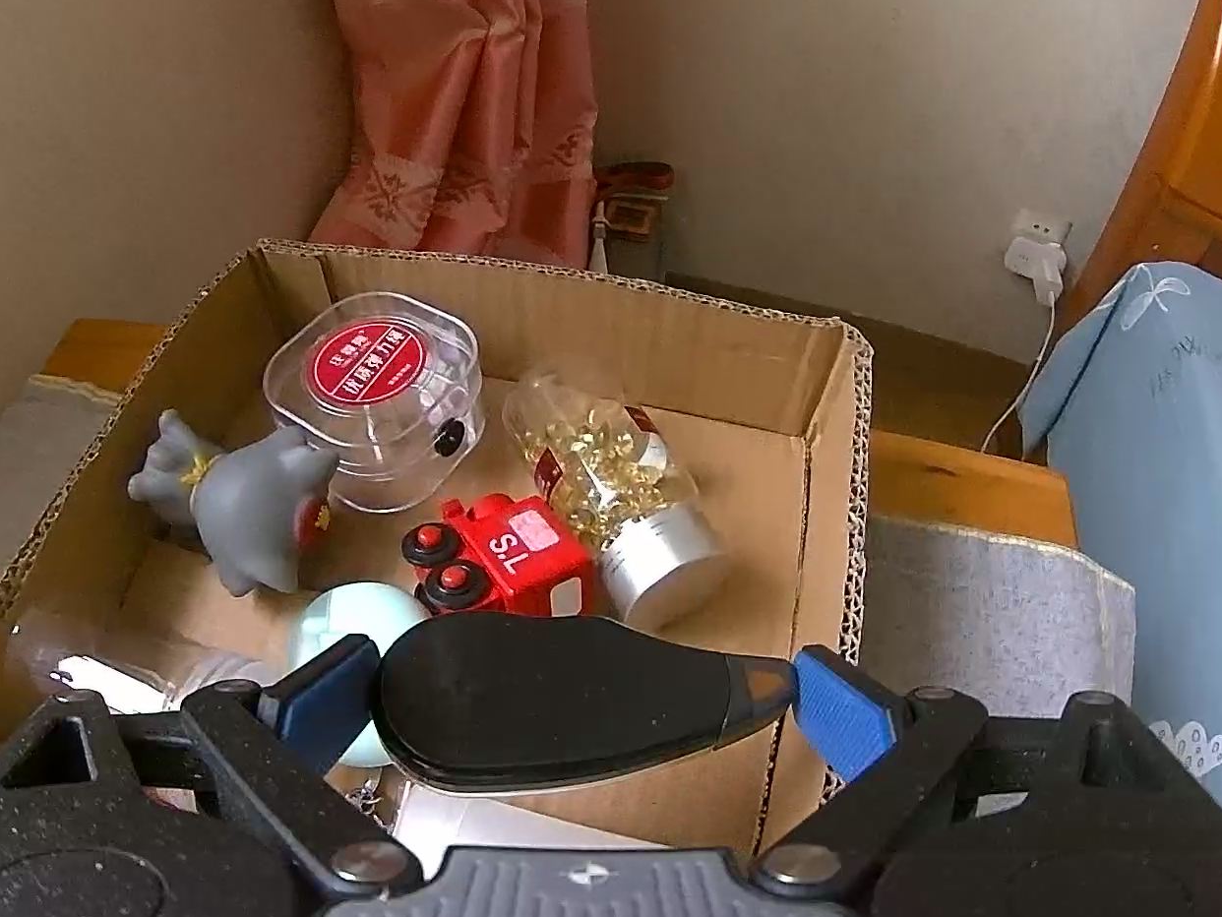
Using top-left origin pixel coordinates, which of the red toy truck at x=506, y=553 or the red label at x=369, y=362 has the maximum vertical coordinate? Return JSON. Answer: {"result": "the red toy truck"}
If you read the image row by row starting at the bottom edge, which of the red label at x=369, y=362 or the red toy truck at x=506, y=553 comes up first? Return JSON. Answer: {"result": "the red toy truck"}
